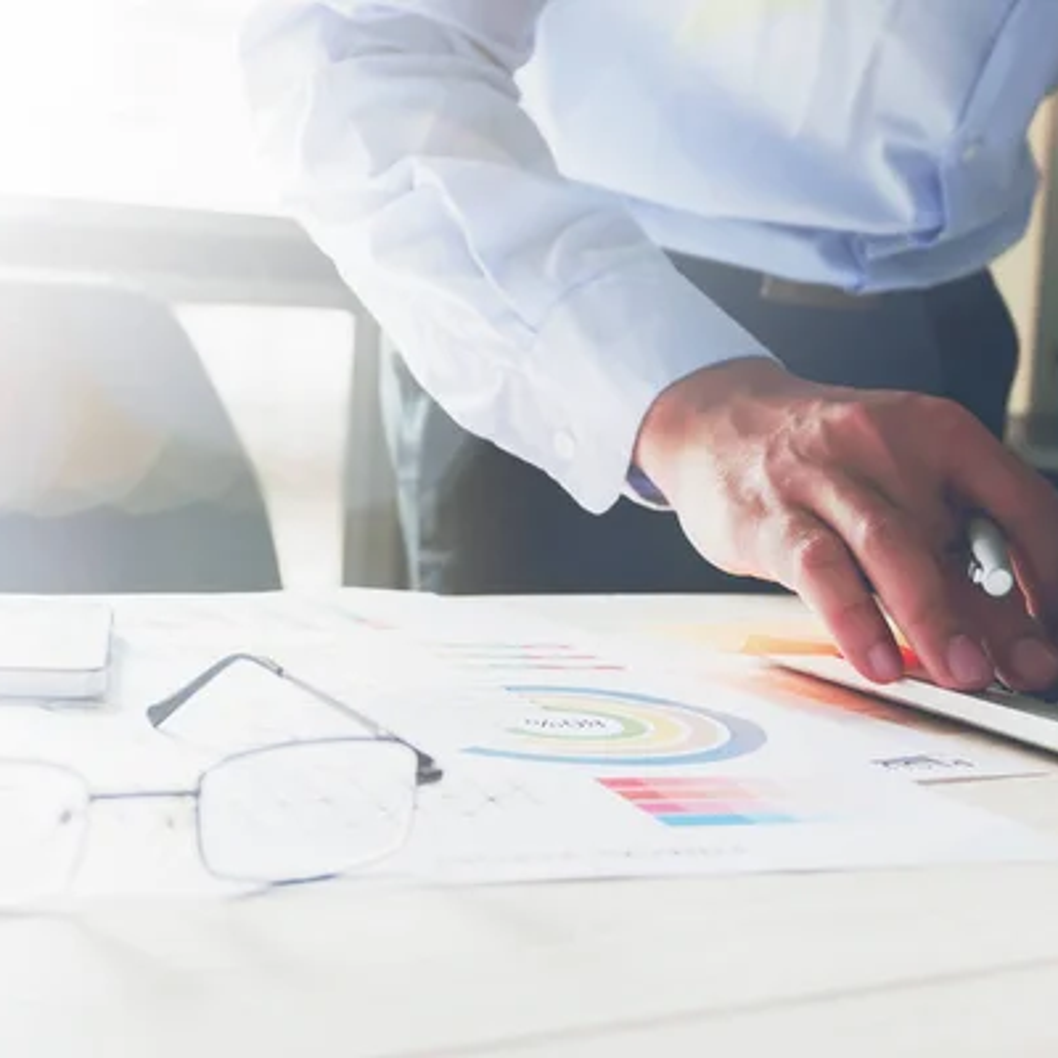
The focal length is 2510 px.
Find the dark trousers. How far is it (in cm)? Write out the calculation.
Location: (630, 540)
Opposite edges: (403, 540), (1006, 313)
Size in pixels = √((1006 - 403)² + (540 - 313)²) = 644 px
Real size ≈ 46.3 cm
Depth = focal length × real size / size in pixels = 2510 × 46.3 / 644 = 180.5 cm
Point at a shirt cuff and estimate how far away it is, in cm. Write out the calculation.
Location: (617, 374)
Opposite edges: (551, 474), (681, 276)
Size in pixels = √((681 - 551)² + (474 - 276)²) = 237 px
Real size ≈ 12.4 cm
Depth = focal length × real size / size in pixels = 2510 × 12.4 / 237 = 131.3 cm
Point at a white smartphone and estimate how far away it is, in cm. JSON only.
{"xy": [1, 649], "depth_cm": 107.3}
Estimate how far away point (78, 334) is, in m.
1.730
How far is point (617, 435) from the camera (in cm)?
129.5
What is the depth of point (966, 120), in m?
1.618
